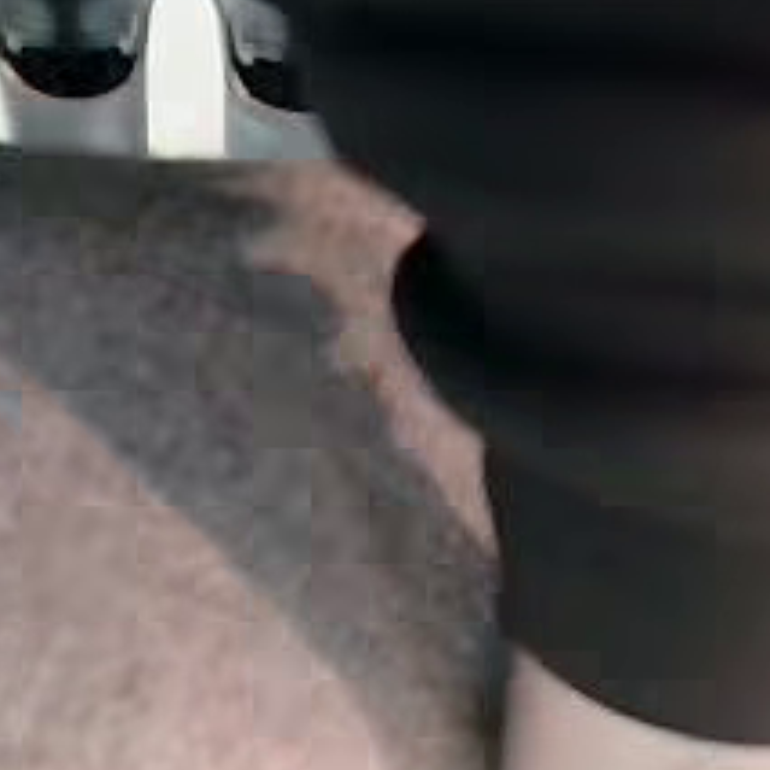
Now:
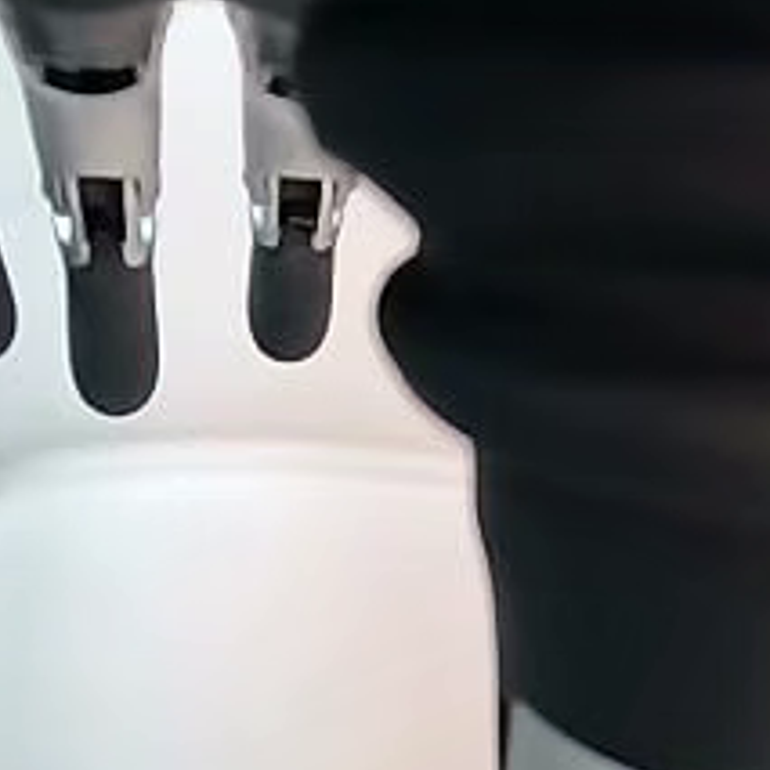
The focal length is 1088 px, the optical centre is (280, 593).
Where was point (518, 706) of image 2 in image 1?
on the gripper
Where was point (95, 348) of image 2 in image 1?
moved
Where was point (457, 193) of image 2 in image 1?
on the gripper
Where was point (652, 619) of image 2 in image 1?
on the gripper
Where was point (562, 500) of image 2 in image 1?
on the gripper
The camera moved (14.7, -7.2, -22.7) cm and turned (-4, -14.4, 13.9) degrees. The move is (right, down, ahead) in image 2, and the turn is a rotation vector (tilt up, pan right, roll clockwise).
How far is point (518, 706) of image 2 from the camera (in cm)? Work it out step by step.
Same point in image 1: it moves with the camera, so can't triangulate
Estimated depth ≈ 7.7 cm
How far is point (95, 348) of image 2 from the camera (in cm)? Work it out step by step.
Same point in image 1: it moved, so can't triangulate
Estimated depth ≈ 17.2 cm
